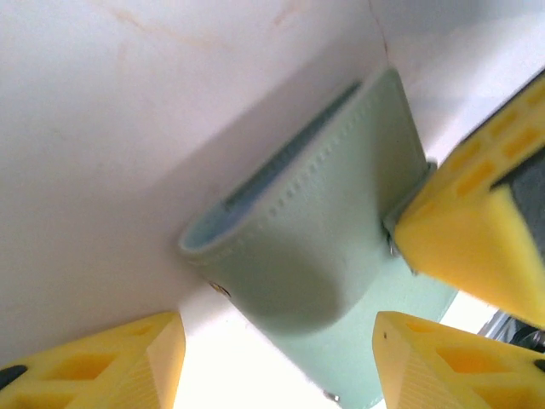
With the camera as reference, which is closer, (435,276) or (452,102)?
(435,276)

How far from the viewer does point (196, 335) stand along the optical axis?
9.9 cm

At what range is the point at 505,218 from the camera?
0.068 meters

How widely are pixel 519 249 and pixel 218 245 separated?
0.065 m

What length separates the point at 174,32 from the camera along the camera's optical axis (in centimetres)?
7.6

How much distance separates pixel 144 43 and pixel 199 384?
0.318 ft

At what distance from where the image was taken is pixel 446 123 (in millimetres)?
141

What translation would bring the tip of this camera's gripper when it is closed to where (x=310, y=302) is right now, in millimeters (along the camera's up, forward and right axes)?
(7, 2, 9)

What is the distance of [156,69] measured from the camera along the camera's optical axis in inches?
2.98

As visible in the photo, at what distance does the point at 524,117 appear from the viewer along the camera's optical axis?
0.274 feet

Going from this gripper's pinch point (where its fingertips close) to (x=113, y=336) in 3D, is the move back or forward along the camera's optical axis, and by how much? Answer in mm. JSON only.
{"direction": "back", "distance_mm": 18}

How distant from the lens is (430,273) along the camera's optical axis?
0.316ft

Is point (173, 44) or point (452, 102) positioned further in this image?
point (452, 102)

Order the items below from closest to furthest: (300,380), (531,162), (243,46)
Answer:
(531,162)
(243,46)
(300,380)

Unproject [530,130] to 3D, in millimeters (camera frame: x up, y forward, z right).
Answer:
(17, 76, 59)

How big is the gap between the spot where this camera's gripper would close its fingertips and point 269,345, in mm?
27

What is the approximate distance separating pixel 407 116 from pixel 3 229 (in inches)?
4.16

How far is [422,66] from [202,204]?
98 millimetres

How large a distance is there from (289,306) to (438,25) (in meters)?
0.115

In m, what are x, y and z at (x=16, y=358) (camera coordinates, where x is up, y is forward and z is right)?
(-0.034, 0.074, -0.057)

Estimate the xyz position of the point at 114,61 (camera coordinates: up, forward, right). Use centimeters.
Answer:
(3.0, 7.1, -3.4)

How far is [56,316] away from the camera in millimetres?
77

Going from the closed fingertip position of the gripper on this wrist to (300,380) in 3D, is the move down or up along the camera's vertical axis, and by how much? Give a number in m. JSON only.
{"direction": "down", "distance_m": 0.034}

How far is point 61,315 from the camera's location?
0.077 meters

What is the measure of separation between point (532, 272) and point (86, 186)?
0.320 ft

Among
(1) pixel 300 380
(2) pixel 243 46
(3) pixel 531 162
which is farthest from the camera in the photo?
(1) pixel 300 380

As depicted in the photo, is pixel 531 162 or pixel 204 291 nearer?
pixel 531 162
